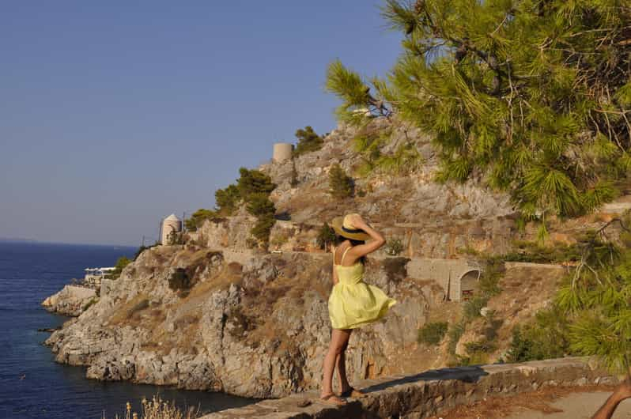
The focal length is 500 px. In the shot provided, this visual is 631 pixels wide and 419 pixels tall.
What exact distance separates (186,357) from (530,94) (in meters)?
36.7

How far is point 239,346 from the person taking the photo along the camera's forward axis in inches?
1449

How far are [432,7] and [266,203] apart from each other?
47759mm

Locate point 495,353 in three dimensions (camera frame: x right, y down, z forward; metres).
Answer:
(9.26, 7.43, 25.50)

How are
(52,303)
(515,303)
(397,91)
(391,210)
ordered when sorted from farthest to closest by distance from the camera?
(52,303) → (391,210) → (515,303) → (397,91)

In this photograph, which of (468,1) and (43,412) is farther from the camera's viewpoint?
(43,412)

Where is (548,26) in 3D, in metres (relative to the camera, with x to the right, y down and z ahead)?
(2.65, -2.08, 5.64)

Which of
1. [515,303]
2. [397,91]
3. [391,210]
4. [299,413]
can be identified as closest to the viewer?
[299,413]

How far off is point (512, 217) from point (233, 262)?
2530 centimetres

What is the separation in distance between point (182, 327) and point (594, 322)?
128 feet

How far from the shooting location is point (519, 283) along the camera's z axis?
31.2 m

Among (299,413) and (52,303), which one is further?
(52,303)

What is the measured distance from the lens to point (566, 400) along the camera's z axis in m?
7.78

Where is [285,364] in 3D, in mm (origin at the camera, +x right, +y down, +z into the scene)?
(-2131, 10878, 34688)

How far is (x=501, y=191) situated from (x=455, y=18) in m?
2.31

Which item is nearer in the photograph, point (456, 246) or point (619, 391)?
point (619, 391)

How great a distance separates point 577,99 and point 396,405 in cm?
423

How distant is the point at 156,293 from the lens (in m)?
46.6

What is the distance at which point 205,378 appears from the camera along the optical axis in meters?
36.3

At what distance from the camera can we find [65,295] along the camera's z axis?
7569cm

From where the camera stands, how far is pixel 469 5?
579 centimetres

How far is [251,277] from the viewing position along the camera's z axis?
4250 centimetres

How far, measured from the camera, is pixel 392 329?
33625 mm
